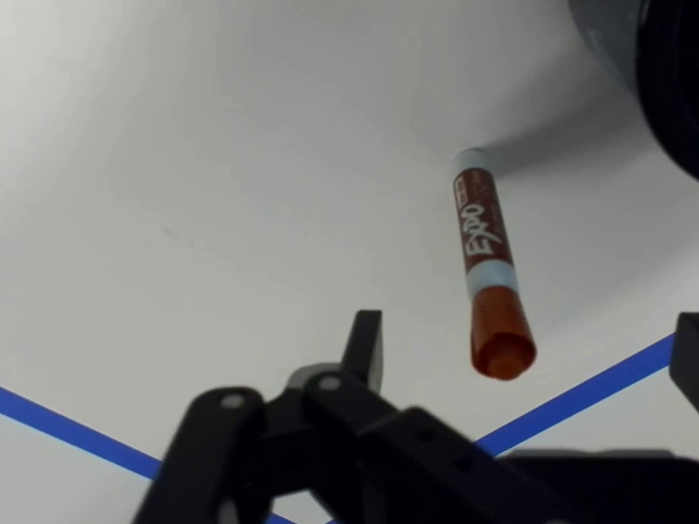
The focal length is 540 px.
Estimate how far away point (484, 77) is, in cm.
22.0
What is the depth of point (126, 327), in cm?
29.5
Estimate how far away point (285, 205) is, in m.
0.253
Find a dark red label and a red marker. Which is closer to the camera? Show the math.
Dark red label: pixel (473, 187), depth ≈ 21.3 cm
Red marker: pixel (503, 343), depth ≈ 14.9 cm
Depths: 14.9 < 21.3
Closer to the camera: red marker
